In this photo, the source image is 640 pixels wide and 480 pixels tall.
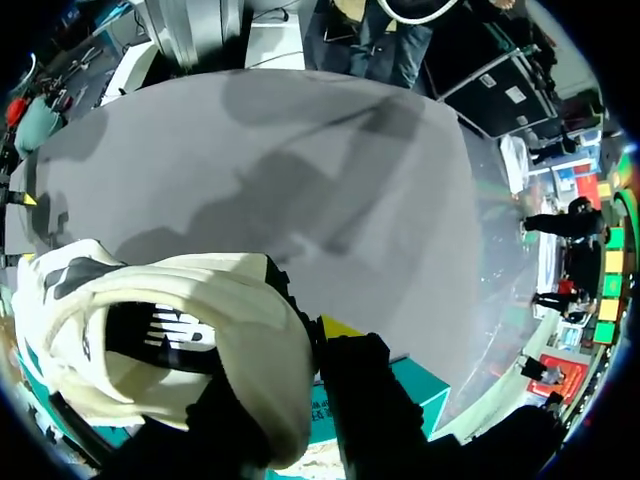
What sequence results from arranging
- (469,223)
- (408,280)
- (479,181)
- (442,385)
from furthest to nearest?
1. (479,181)
2. (469,223)
3. (408,280)
4. (442,385)

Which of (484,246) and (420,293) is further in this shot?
(484,246)

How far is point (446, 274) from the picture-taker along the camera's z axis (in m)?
0.408

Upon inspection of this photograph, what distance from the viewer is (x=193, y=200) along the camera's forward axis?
290 mm

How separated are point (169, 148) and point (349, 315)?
1.402ft

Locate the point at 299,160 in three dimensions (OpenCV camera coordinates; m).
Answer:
(-0.022, -0.129, 0.331)

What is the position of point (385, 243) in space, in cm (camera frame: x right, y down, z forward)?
(13.0, 0.8, 36.5)

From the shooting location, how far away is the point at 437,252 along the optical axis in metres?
0.399

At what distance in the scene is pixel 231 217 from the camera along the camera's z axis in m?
0.304

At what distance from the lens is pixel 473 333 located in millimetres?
450

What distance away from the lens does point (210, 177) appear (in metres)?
0.297

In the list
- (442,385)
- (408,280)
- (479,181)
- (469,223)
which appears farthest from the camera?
(479,181)

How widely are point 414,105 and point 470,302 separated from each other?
53.1 cm

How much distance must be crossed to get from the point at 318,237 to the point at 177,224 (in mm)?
228

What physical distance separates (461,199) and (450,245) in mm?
127

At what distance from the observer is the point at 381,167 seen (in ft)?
1.204

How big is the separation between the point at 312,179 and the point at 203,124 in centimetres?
21.8

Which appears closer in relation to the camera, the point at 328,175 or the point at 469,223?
the point at 328,175

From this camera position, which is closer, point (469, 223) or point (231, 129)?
point (231, 129)

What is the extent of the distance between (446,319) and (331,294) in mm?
318

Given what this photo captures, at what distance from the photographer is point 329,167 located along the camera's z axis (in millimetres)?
343

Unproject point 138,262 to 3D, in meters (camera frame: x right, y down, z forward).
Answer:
(-0.290, 0.039, 0.263)

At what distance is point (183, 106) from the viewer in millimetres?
280
